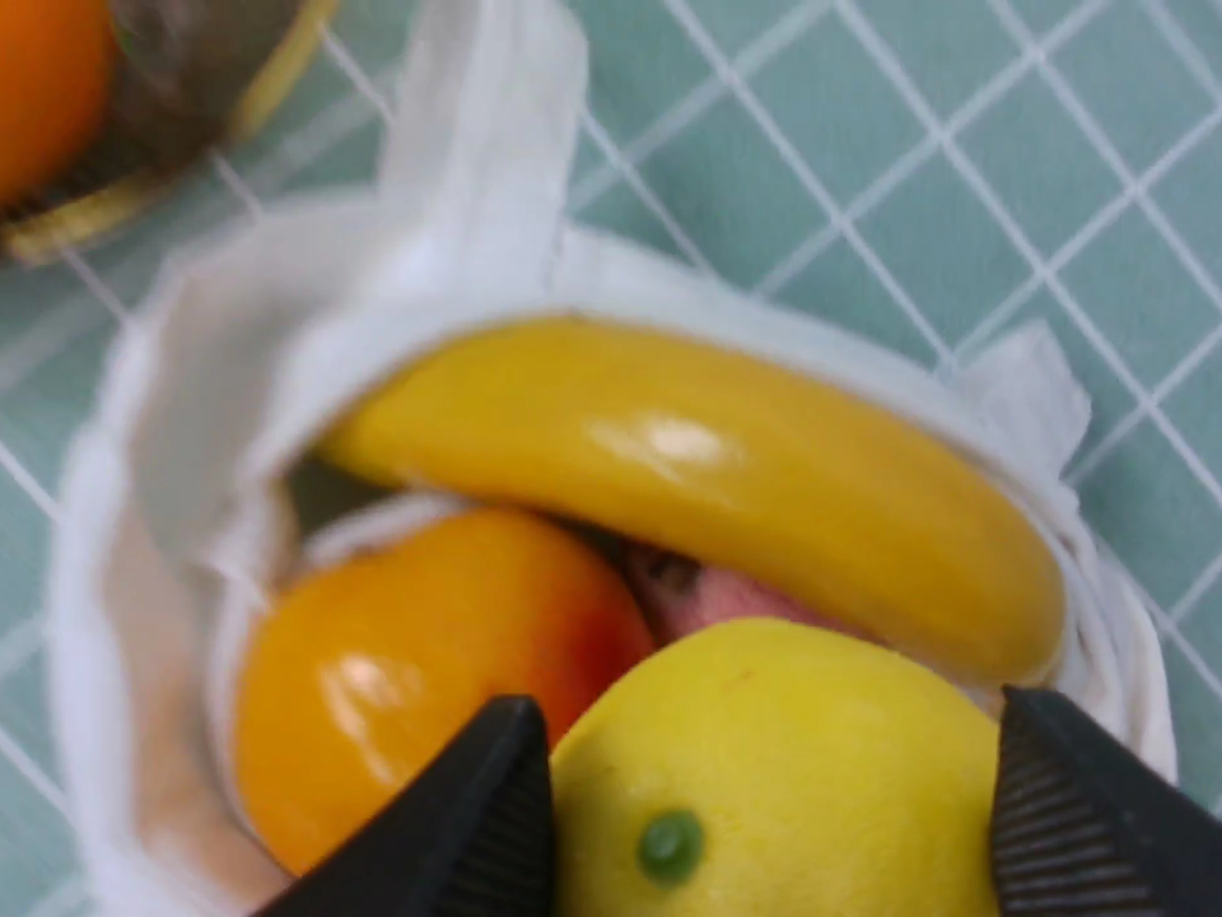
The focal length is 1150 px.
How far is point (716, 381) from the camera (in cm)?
19.4
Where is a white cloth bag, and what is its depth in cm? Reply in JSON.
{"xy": [149, 508], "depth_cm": 20.2}
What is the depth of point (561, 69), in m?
0.241
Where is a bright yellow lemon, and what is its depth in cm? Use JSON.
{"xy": [774, 776], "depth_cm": 10.1}
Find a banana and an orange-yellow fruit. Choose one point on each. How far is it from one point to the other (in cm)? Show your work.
Banana: at (709, 470), depth: about 18.9 cm
Orange-yellow fruit: at (416, 661), depth: about 18.8 cm
Gap across the image: about 5.7 cm
Depth gap = 18.9 - 18.8 = 0.1 cm
Total distance = sqrt(gap across the image^2 + depth gap^2) = sqrt(5.7^2 + 0.1^2) = 5.7 cm
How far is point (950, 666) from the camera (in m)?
0.202
